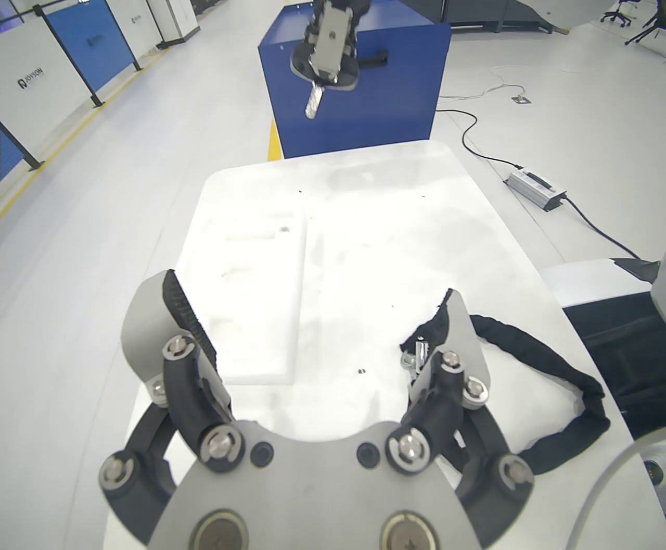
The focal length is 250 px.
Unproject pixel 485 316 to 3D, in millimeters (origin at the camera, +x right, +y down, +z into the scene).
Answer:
(211, 47, 309)

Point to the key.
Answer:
[312, 104]

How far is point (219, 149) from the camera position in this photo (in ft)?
6.255

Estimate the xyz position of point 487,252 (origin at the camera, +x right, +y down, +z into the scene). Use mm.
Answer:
(274, -44, 397)

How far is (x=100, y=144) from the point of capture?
2.321 metres

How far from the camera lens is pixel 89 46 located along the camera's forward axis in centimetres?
286.4

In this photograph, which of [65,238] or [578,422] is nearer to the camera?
[578,422]

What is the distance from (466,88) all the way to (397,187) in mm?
2434

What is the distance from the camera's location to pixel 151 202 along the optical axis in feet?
5.305

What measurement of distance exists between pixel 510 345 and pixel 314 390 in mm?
250

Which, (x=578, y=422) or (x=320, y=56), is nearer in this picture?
(x=320, y=56)

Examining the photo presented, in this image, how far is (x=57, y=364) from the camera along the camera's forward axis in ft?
3.317

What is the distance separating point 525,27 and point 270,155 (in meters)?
4.488

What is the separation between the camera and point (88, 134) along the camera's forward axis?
2.566m

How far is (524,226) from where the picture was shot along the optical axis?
1178mm

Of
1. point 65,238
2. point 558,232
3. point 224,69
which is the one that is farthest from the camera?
point 224,69

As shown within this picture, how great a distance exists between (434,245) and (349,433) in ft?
1.031

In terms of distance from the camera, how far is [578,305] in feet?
1.885
